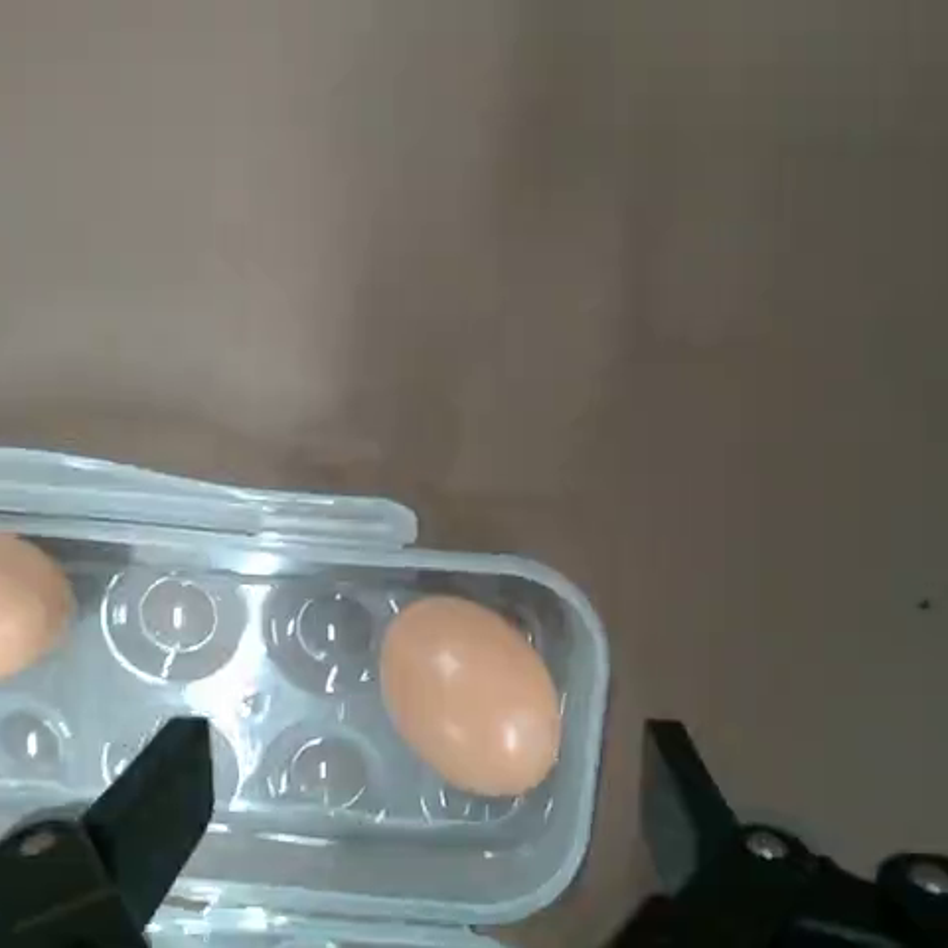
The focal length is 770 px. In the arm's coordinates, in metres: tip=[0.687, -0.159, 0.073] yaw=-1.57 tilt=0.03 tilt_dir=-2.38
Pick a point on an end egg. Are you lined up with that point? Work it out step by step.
End egg: at (469, 694)
Where the gripper would land: (438, 663)
Offset right in the picture ≈ 0.008 m
Offset up in the picture ≈ -0.008 m
Picture right, in the arm's axes = (cos(yaw), sin(yaw)) = (cos(-1.57), sin(-1.57)) = (0.001, -1.000)
Picture up, in the arm's axes = (-sin(yaw), cos(yaw)) = (1.000, 0.001)
Move = offset right * picture right + offset up * picture up = 0.008 * (0.001, -1.000) + (-0.008) * (1.000, 0.001) = (-0.008, -0.008) m
Goal = tip + move = (0.687, -0.159) + (-0.008, -0.008) = (0.679, -0.167) m
Length of the move = sqrt((-0.008)^2 + (-0.008)^2) = 0.011 m
Lined up (within 0.02 m)? 0.011 < 0.02, so yes
